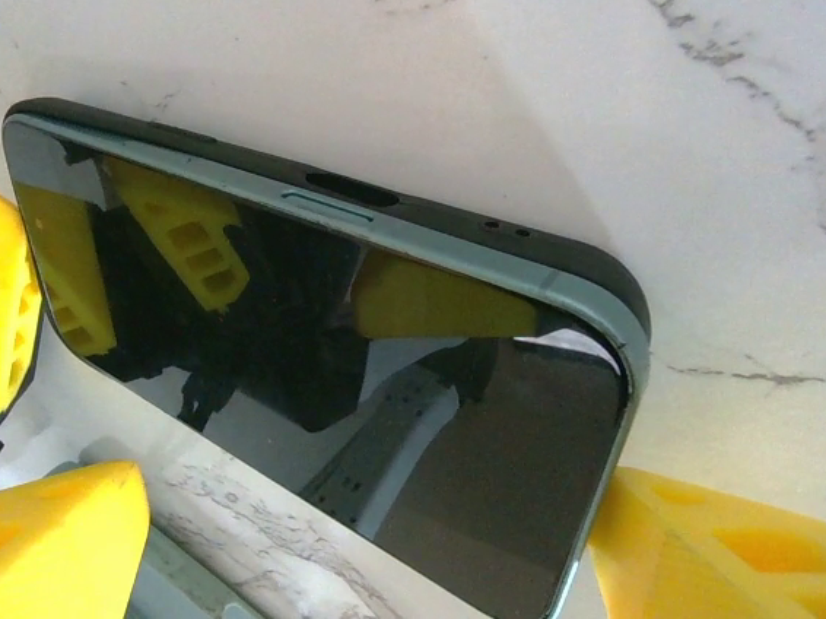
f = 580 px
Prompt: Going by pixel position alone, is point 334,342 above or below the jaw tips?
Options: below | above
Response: above

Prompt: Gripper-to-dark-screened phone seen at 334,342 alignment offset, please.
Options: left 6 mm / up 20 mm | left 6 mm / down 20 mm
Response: left 6 mm / up 20 mm

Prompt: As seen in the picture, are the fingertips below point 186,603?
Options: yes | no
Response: no

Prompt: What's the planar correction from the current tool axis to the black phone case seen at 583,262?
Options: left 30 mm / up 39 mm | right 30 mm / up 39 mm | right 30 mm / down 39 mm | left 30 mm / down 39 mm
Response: right 30 mm / up 39 mm

